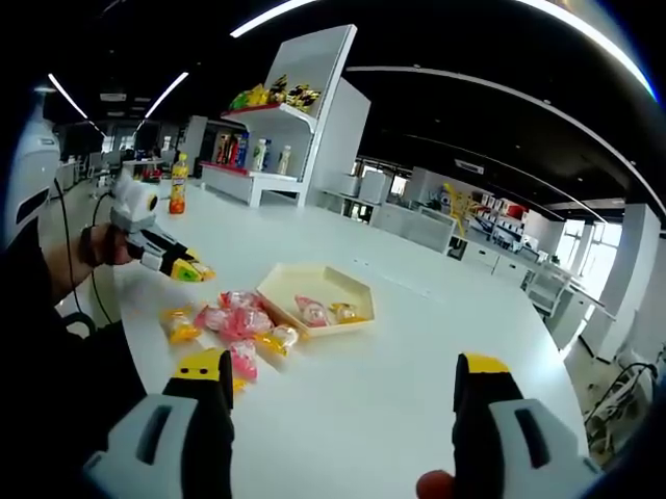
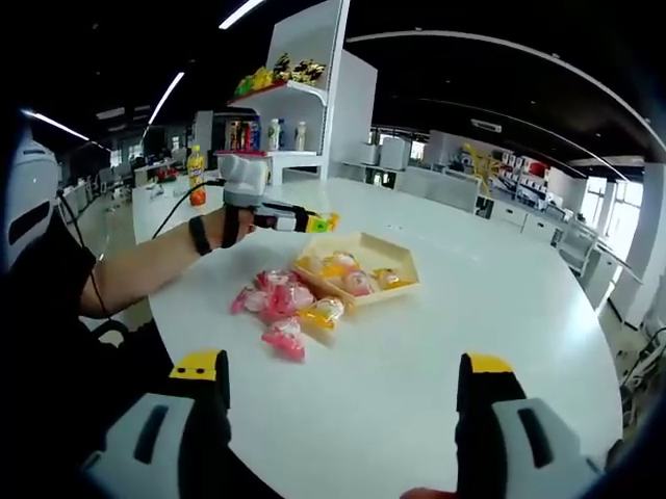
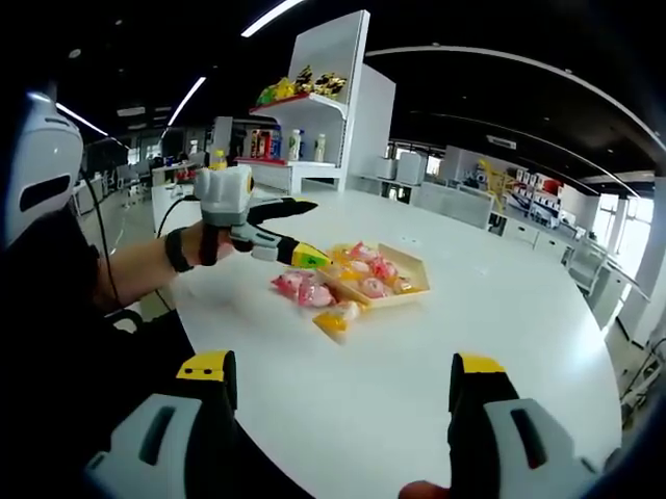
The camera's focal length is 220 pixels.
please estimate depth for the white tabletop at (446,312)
13.1 inches
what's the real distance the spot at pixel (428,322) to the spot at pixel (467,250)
17.6 inches
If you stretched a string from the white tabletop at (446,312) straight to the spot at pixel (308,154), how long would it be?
48.1 inches
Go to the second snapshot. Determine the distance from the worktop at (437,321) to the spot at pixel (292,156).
39.2 inches
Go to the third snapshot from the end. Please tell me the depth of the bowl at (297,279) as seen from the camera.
17.4 inches
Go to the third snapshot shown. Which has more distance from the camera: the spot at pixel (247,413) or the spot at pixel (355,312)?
The spot at pixel (355,312)
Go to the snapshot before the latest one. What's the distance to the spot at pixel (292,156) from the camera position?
39.5 inches
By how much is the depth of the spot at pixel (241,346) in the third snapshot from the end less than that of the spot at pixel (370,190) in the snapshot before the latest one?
33.9 inches
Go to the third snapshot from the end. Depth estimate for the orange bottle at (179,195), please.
23.9 inches
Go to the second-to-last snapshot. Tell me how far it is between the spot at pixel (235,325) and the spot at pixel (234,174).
8.1 inches
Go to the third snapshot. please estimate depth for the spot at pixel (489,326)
11.7 inches
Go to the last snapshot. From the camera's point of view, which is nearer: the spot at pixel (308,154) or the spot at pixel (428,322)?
The spot at pixel (428,322)
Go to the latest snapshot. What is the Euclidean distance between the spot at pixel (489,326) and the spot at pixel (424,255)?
11.0 inches
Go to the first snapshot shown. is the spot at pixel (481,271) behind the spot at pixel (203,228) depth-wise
Yep
